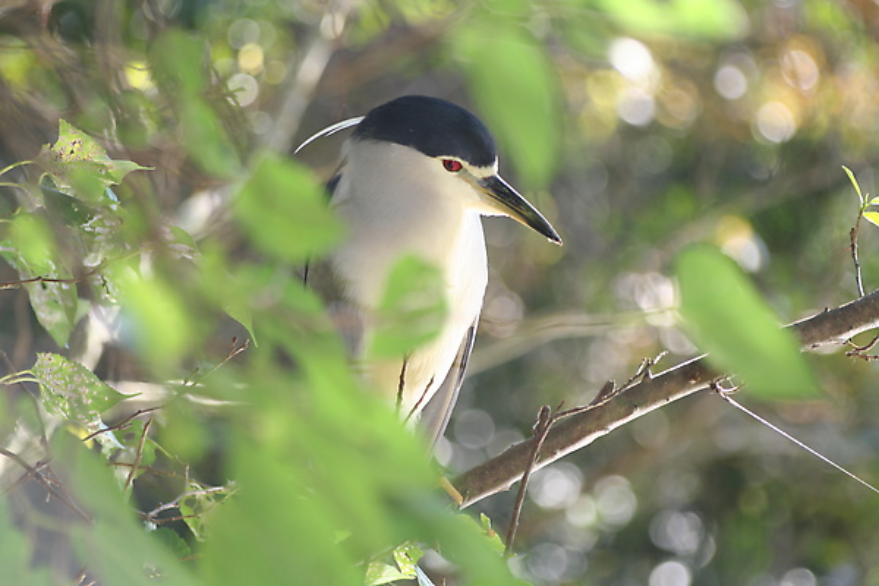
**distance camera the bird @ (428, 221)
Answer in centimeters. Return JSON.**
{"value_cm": 131.5}

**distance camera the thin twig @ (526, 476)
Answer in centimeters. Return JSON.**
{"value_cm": 99.8}

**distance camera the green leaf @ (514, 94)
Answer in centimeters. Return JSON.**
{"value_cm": 66.2}

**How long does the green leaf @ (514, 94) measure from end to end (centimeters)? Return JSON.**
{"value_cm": 7.6}

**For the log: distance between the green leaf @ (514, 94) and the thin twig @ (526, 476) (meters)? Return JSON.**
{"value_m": 0.394}

